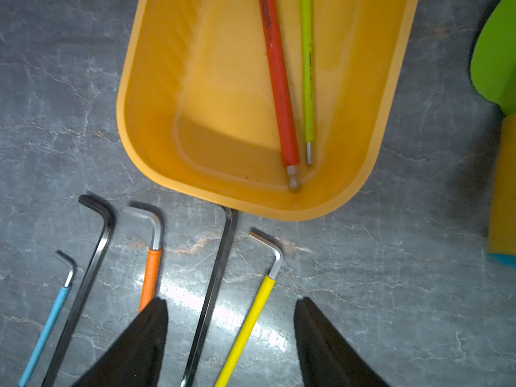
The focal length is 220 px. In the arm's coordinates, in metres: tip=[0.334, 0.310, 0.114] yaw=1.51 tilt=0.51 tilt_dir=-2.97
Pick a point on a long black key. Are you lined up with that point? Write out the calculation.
Long black key: pixel (212, 284)
Spot straight below the gripper: (242, 253)
Gap right in the picture: about -0.027 m
Gap up in the picture: about -0.027 m
Picture right, in the arm's axes = (cos(yaw), sin(yaw)) = (cos(1.51), sin(1.51)) = (0.061, 0.998)
Picture up, in the arm's axes = (-sin(yaw), cos(yaw)) = (-0.998, 0.061)
Move = gap right * picture right + gap up * picture up = -0.027 * (0.061, 0.998) + (-0.027) * (-0.998, 0.061) = (0.025, -0.029) m
Target = tip + move = (0.334, 0.310) + (0.025, -0.029) = (0.359, 0.281) m
Distance to move = sqrt(0.025^2 + (-0.029)^2) = 0.038 m
Lined up (within 0.02 m)? 0.038 >= 0.02, so no
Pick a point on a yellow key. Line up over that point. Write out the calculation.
Yellow key: pixel (255, 308)
Spot straight below the gripper: (242, 253)
Gap right in the picture: about 0.013 m
Gap up in the picture: about -0.042 m
Picture right, in the arm's axes = (cos(yaw), sin(yaw)) = (cos(1.51), sin(1.51)) = (0.061, 0.998)
Picture up, in the arm's axes = (-sin(yaw), cos(yaw)) = (-0.998, 0.061)
Move = gap right * picture right + gap up * picture up = 0.013 * (0.061, 0.998) + (-0.042) * (-0.998, 0.061) = (0.043, 0.010) m
Target = tip + move = (0.334, 0.310) + (0.043, 0.010) = (0.377, 0.320) m
Distance to move = sqrt(0.043^2 + 0.010^2) = 0.044 m
Lined up before moving (within 0.02 m)? 0.044 >= 0.02, so no
